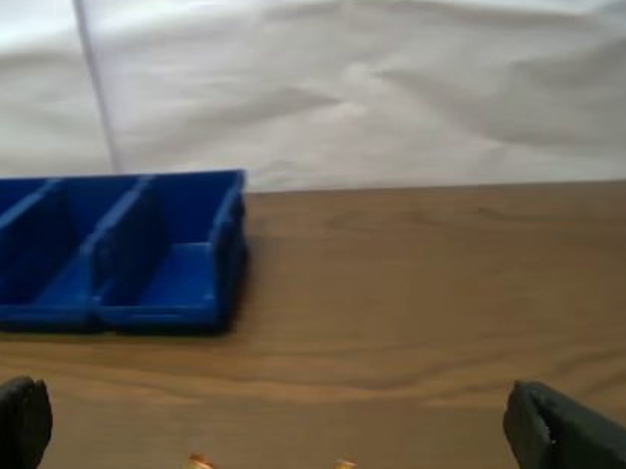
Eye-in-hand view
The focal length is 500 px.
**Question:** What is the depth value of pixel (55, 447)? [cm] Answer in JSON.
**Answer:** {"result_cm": 30.0}

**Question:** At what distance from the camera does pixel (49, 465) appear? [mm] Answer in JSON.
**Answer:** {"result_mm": 289}

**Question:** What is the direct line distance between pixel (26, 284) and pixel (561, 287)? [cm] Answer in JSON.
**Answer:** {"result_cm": 46.5}

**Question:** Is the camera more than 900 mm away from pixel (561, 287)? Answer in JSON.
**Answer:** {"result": false}

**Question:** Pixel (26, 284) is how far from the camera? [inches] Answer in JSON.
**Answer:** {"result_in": 16.7}

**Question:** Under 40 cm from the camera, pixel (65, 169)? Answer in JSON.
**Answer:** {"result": false}

